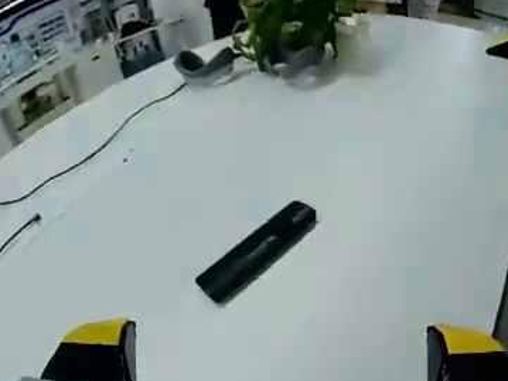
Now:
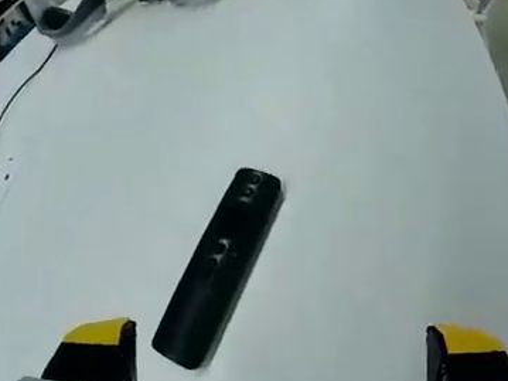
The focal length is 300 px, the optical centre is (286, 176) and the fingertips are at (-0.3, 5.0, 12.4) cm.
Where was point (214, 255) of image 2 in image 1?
[258, 243]
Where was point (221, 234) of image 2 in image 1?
[268, 232]
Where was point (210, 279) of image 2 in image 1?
[250, 255]
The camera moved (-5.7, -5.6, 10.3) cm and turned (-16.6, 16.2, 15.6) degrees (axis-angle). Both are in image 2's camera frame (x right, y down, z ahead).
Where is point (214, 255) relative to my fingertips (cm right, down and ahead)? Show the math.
Same point in image 1: (258, 243)
Lens distortion: small
With the camera's turn undone = (258, 243) rotated by (16.6, -16.2, -15.6) degrees = (178, 174)
Disparity in y = 174 - 255 = -81 px
Pixels from centre = 174 - 176 = -2 px
Depth = (focal length * move down - pixels from centre * move ahead) / disparity = (300 * (-5.6) - (-2) * 10.3) / (-81) = (-1680 - (-20.6)) / (-81) = -1659.4 / (-81) = 20.5 cm
Right of the camera ≈ -5.1 cm
Down from the camera ≈ 5.6 cm
Offset = (right, down, depth) - fingertips = (-5.1, 5.6, 20.5) - (-0.3, 5.0, 12.4) = (-4.8, 0.6, 8.1) cm
Would closing now pinch that exact spot? no
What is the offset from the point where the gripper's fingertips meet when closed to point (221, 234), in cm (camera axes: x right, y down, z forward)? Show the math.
Same point in image 1: (268, 232)
Lens distortion: small
With the camera's turn undone = (268, 232) rotated by (16.6, -16.2, -15.6) degrees = (185, 160)
Disparity in y = 160 - 234 = -74 px
Pixels from centre = 160 - 176 = -16 px
Depth = (focal length * move down - pixels from centre * move ahead) / disparity = (300 * (-5.6) - (-16) * 10.3) / (-74) = (-1680 - (-164.8)) / (-74) = -1515.2 / (-74) = 20.5 cm
Right of the camera ≈ -4.6 cm
Down from the camera ≈ 4.0 cm
Offset = (right, down, depth) - fingertips = (-4.6, 4.0, 20.5) - (-0.3, 5.0, 12.4) = (-4.3, -1.0, 8.1) cm
Would closing now pinch that exact spot? no
